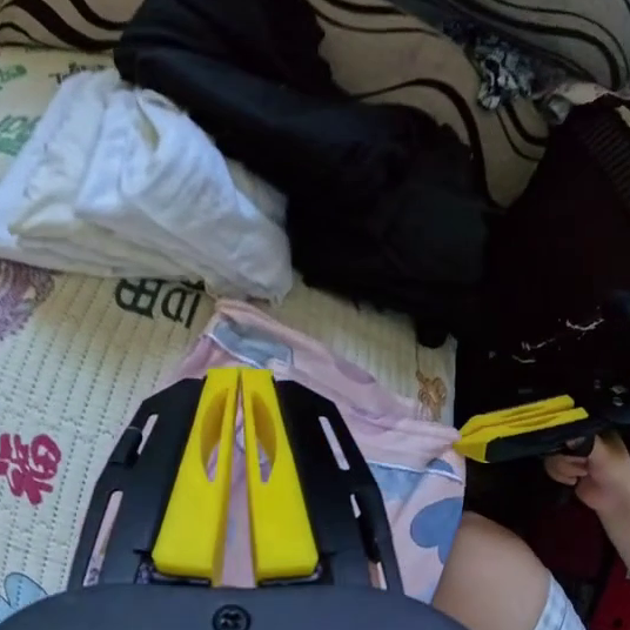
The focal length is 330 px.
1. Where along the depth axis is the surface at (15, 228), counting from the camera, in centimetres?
14.0 cm.
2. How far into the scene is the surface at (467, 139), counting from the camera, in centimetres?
42.1 cm.
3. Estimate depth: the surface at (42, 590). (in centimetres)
9.9 cm.
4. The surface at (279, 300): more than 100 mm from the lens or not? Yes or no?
Yes.
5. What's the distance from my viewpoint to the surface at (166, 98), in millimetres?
192 mm.
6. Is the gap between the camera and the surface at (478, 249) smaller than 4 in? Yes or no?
No.
